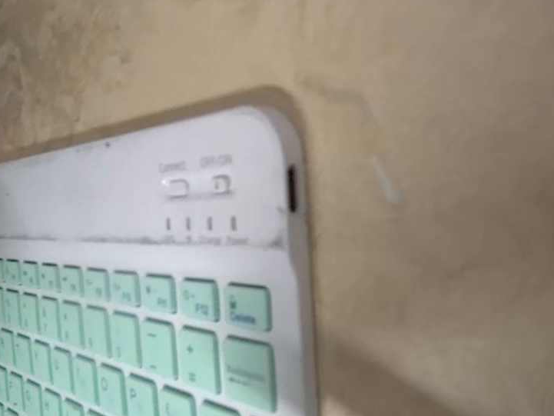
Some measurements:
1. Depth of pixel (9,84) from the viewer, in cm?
~20.5 cm
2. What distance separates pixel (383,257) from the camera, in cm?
~9.8 cm
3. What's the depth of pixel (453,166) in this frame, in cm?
~8.8 cm
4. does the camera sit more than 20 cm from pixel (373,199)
No
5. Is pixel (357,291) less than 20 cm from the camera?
Yes
